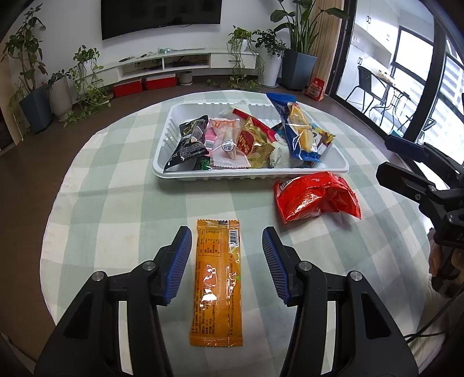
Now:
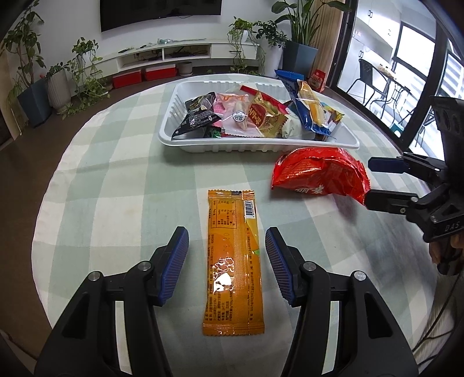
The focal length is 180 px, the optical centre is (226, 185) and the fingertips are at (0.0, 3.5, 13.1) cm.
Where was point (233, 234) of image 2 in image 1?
[218, 261]
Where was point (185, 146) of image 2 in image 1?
[176, 178]
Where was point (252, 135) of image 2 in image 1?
[240, 165]
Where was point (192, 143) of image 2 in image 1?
[182, 175]
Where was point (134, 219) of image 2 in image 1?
[132, 244]
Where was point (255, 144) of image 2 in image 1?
[242, 176]
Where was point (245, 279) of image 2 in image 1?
[226, 300]
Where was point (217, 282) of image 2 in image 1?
[204, 300]
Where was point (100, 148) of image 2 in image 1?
[99, 173]
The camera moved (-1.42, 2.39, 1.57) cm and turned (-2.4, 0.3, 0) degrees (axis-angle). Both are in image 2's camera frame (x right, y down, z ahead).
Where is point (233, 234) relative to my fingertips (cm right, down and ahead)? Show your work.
Same point in image 1: (218, 261)
Lens distortion: too large to triangulate
Depth by eye: about 14.1 cm
Right of the camera = (x - centre x) * depth / focal length = (233 - 226) * 14.1 / 180 = 0.5 cm
Down from the camera = (y - centre y) * depth / focal length = (234 - 185) * 14.1 / 180 = 3.8 cm
Offset = (right, down, depth) - fingertips = (0.5, 3.8, 14.1) - (0.0, 3.5, 13.1) = (0.5, 0.3, 1.0) cm
Would the fingertips close on that exact spot? maybe
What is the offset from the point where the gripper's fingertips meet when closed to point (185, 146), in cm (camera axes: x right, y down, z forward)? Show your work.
Same point in image 1: (176, 178)
Lens distortion: too large to triangulate
Depth by eye: about 19.2 cm
Right of the camera: about -4.6 cm
Down from the camera: about -4.3 cm
Offset = (right, down, depth) - fingertips = (-4.6, -4.3, 19.2) - (0.0, 3.5, 13.1) = (-4.6, -7.8, 6.1) cm
Would the fingertips close on that exact spot? no
